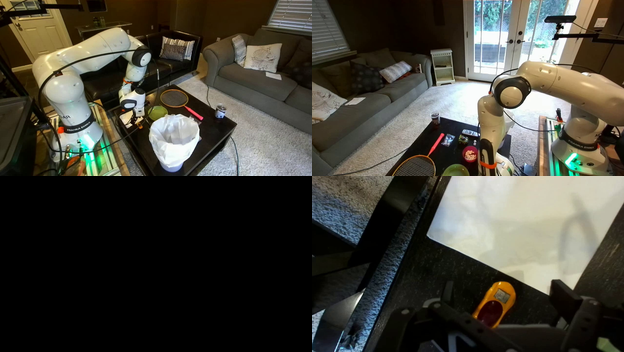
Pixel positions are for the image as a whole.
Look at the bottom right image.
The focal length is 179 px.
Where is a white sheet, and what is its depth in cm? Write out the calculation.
Pixel: (519, 237)
Edge pixels: (426, 234), (605, 234)
Apparent size = 605 - 426 = 179 px
Physical size: about 18.4 cm
Depth = focal length * physical size / apparent size = 179 * 18.4 / 179 = 18.4 cm
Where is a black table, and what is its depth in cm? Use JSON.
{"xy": [429, 271], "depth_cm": 19.3}
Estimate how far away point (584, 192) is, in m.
0.178
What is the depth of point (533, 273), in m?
0.191
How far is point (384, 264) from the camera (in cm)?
57.8
